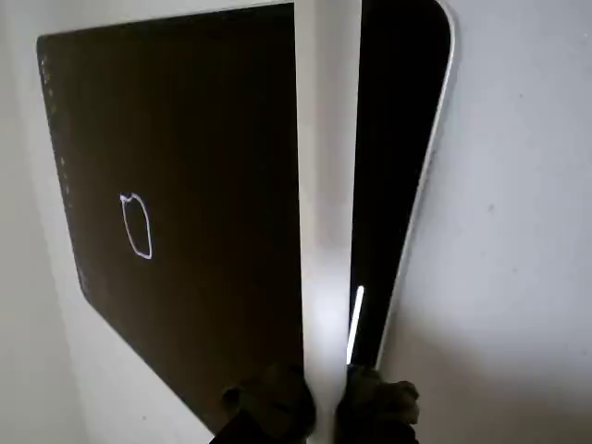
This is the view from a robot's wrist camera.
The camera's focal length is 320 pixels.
Question: Which is farther from the spot the photo was taken from, the surface at 207,251 or the surface at 110,175?
Answer: The surface at 110,175 is further away.

Question: From where this photo was taken, how far away is the surface at 149,281?
Answer: I'd say 8.0 inches.

Question: Which is further into the scene, the surface at 57,319 or the surface at 193,141?
Answer: I'd go with the surface at 57,319.

Question: What's the distance to the surface at 247,246 from the camera position?
Answer: I'd say 4.9 inches.

Question: Taking depth into account, what's the distance between the surface at 79,167 and the surface at 247,246?
Answer: I'd say 7.1 inches.

Question: the depth at the surface at 79,167?
Answer: Somewhere near 9.3 inches.

